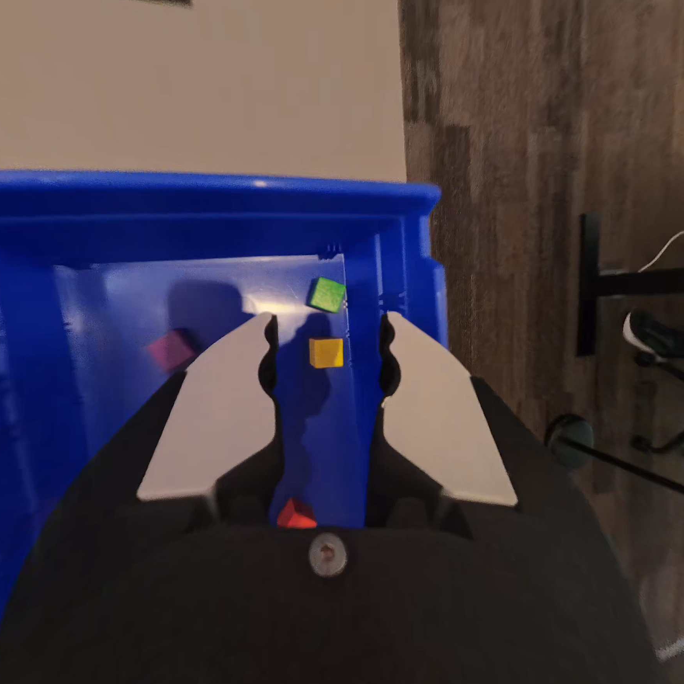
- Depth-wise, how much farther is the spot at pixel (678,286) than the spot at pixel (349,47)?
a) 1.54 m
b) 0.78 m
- b)
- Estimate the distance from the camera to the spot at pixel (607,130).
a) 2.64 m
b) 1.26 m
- b)
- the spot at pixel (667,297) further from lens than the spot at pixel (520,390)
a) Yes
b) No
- a)
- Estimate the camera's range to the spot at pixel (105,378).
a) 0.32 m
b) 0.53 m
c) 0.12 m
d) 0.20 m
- d)
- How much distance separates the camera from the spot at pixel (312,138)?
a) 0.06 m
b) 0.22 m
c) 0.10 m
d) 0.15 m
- b)
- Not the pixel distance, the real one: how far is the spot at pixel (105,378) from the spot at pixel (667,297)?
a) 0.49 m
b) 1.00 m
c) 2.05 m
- c)
